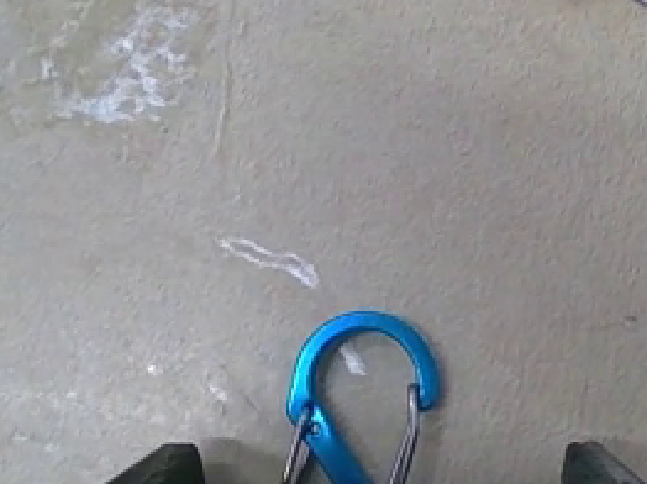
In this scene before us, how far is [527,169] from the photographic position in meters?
0.155

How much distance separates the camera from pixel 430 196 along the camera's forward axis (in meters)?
0.157

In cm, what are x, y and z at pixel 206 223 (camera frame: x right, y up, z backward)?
(-1.9, 0.3, -16.2)

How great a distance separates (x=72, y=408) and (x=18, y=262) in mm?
26

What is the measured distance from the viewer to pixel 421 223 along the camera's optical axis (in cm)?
15.6

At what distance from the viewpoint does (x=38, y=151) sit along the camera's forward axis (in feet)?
0.551

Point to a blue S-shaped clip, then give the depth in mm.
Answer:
(346, 475), 149 mm

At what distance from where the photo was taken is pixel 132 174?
165 mm

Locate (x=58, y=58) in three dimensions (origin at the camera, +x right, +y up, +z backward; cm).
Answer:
(-4.4, 3.1, -17.0)

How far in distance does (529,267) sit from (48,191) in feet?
0.265

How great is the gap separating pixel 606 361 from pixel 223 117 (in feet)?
0.244

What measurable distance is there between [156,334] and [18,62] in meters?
0.052

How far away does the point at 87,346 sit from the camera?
162 mm

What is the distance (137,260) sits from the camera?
163mm

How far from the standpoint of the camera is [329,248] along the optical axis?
15.8 cm
